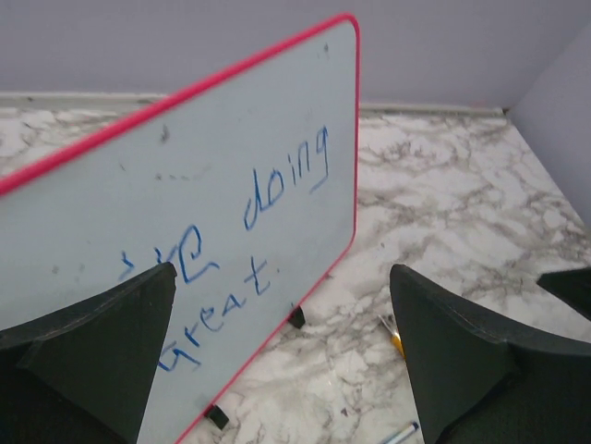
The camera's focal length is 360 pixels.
Input: the depth at the spot at pixel [220, 351] (centimetres)?
Output: The distance between the camera and the spot at pixel [220, 351] comes out to 35 cm.
Input: Less than 29 cm between the lens and the spot at pixel [264, 16]? Return a boolean.
Output: false
Input: Along the viewing direction, how far away is the spot at pixel [162, 361] (centimetres)?
Output: From the viewpoint of this photo, the spot at pixel [162, 361] is 28 cm away.
Input: How far from the spot at pixel [162, 361] is the spot at pixel [20, 198] (centimetres)?
Output: The distance from the spot at pixel [20, 198] to the spot at pixel [162, 361] is 17 cm.
Input: depth check: the spot at pixel [471, 161] vs the spot at pixel [20, 198], which is farther
Output: Measured from the camera, the farther of the spot at pixel [471, 161] and the spot at pixel [20, 198] is the spot at pixel [471, 161].
Input: What's the depth of the spot at pixel [468, 403] in this frame (centimetres)?
Output: The distance from the camera to the spot at pixel [468, 403] is 8 cm.
